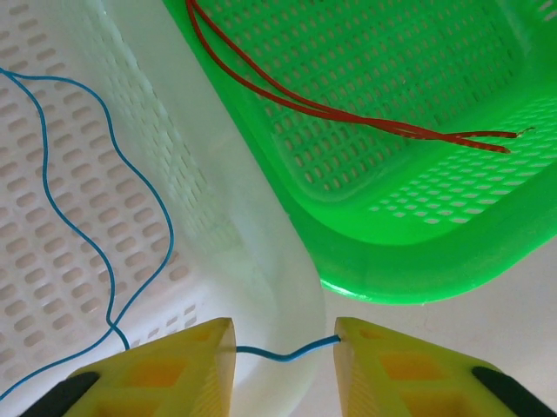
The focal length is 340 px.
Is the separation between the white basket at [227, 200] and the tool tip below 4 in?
yes

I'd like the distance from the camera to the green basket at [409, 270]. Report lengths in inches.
4.5

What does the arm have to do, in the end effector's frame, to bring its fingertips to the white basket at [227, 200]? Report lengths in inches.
left 0.7; up 1.2; forward 1.0

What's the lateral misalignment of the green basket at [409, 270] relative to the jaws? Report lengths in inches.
right 1.6

